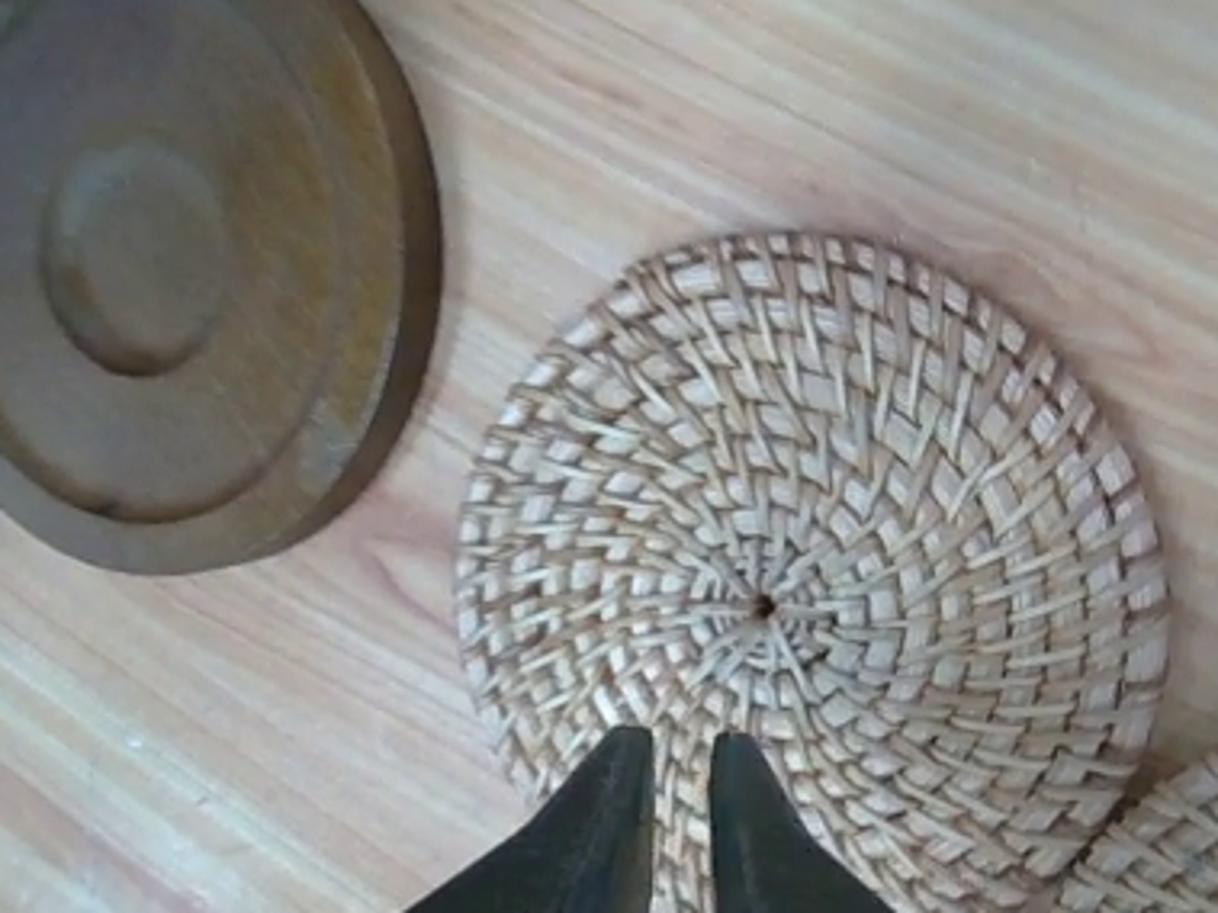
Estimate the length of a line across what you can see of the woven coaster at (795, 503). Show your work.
Actual size ≈ 10.6 cm
Opposite edges: (457, 586), (1164, 586)
Apparent size = 1164 - 457 = 707 px
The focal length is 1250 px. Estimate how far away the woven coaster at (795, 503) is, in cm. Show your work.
Distance from the camera = focal length · actual size / apparent size = 1250 · 10.6 / 707 = 18.7 cm
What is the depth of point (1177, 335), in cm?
16.0
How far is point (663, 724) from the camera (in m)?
0.19
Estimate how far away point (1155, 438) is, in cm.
16.3
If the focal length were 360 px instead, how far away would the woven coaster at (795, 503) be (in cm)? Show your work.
Distance from the camera = focal length · actual size / apparent size = 360 · 10.6 / 707 = 5.4 cm
